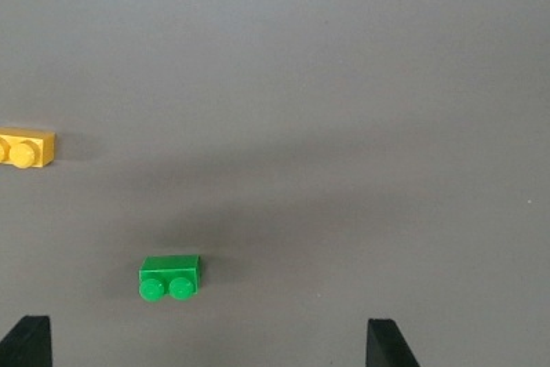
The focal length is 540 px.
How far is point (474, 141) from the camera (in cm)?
59.9
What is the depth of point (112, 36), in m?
0.57
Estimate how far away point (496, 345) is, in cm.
64.5
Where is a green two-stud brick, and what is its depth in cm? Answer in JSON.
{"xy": [175, 273], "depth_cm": 58.7}
